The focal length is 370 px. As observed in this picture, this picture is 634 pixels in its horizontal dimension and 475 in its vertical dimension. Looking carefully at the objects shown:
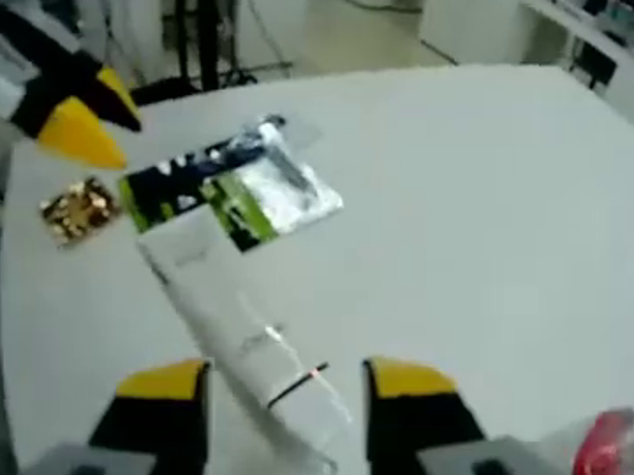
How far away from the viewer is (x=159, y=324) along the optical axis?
217mm

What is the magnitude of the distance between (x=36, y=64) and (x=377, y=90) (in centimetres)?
40.3

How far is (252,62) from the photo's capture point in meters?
1.898

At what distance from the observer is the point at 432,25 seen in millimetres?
2533

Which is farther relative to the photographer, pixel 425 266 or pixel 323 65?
pixel 323 65

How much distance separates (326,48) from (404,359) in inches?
96.99

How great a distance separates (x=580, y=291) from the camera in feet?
0.944

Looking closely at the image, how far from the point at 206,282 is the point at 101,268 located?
0.264 ft

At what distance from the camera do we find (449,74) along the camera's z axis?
545 millimetres

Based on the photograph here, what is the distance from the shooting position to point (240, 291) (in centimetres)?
24.4

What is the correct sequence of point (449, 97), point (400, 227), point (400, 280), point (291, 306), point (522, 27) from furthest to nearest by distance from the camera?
point (522, 27)
point (449, 97)
point (400, 227)
point (400, 280)
point (291, 306)

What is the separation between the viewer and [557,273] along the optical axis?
0.297 m

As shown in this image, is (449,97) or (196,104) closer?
(196,104)

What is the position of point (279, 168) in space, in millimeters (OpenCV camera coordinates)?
(-33, -62, 322)

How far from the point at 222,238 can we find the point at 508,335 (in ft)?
0.757

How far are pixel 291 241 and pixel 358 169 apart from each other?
110 millimetres

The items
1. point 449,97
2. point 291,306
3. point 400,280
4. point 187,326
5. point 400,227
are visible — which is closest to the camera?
point 187,326

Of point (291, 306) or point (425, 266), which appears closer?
point (291, 306)

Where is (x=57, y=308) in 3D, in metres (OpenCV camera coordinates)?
(-0.176, 0.054, 0.205)

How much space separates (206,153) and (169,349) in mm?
185

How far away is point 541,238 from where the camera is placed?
324 millimetres

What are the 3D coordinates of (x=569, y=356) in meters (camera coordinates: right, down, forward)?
(0.211, 0.104, 0.243)

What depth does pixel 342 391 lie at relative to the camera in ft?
0.695
